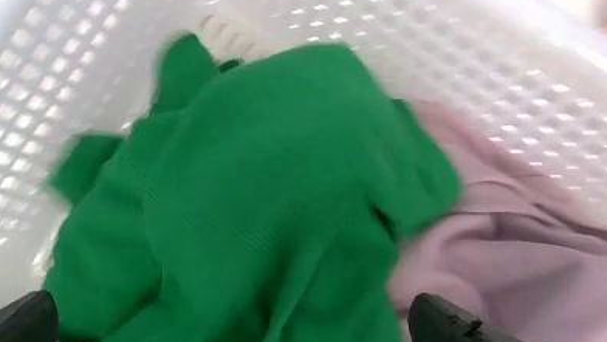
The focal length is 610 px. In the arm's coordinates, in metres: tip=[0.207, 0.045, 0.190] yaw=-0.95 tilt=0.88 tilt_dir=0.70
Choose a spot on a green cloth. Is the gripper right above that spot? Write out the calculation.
Green cloth: at (225, 254)
Where the gripper would land: (258, 290)
Gap right in the picture ≈ -0.012 m
Gap up in the picture ≈ 0.013 m
Picture right, in the arm's axes = (cos(yaw), sin(yaw)) = (cos(-0.95), sin(-0.95)) = (0.582, -0.813)
Picture up, in the arm's axes = (-sin(yaw), cos(yaw)) = (0.813, 0.582)
Move = gap right × picture right + gap up × picture up = -0.012 × (0.582, -0.813) + 0.013 × (0.813, 0.582) = (0.004, 0.017) m
Target = tip + move = (0.207, 0.045) + (0.004, 0.017) = (0.211, 0.062) m
Length of the move = √(0.004² + 0.017²) = 0.017 m
Lined up (within 0.02 m)? 0.017 < 0.02, so yes
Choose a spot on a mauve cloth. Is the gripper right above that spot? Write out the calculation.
Mauve cloth: at (517, 257)
Where the gripper would land: (258, 290)
Gap right in the picture ≈ 0.104 m
Gap up in the picture ≈ 0.013 m
Picture right, in the arm's axes = (cos(yaw), sin(yaw)) = (cos(-0.95), sin(-0.95)) = (0.582, -0.813)
Picture up, in the arm's axes = (-sin(yaw), cos(yaw)) = (0.813, 0.582)
Move = gap right × picture right + gap up × picture up = 0.104 × (0.582, -0.813) + 0.013 × (0.813, 0.582) = (0.071, -0.077) m
Target = tip + move = (0.207, 0.045) + (0.071, -0.077) = (0.278, -0.032) m
Length of the move = √(0.071² + (-0.077)²) = 0.105 m
Lined up (within 0.02 m)? 0.105 ≥ 0.02, so no
